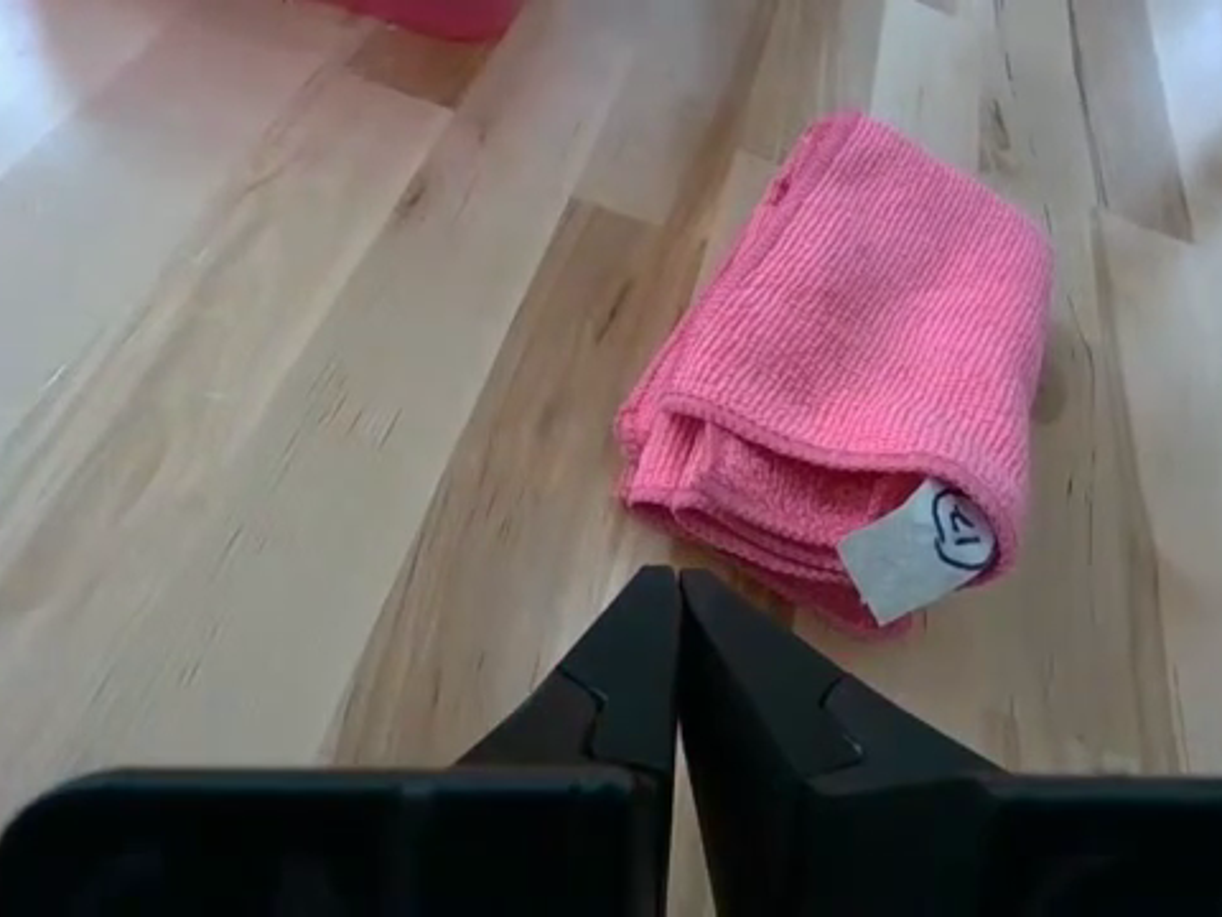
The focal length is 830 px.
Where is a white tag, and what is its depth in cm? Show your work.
Position in the image: (922, 551)
Edges: (859, 589), (978, 510)
Span in the image = sqrt((978 - 859)^2 + (589 - 510)^2) = 143 px
Physical span: about 2.9 cm
Distance = focal length * physical span / span in the image = 830 * 2.9 / 143 = 16.8 cm
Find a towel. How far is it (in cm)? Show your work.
Position in the image: (838, 383)
Edges: (709, 286), (1027, 485)
Span in the image = sqrt((1027 - 709)^2 + (485 - 286)^2) = 375 px
Physical span: about 8.4 cm
Distance = focal length * physical span / span in the image = 830 * 8.4 / 375 = 18.6 cm
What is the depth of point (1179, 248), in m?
0.302
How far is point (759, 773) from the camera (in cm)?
6.7
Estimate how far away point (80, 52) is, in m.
0.237
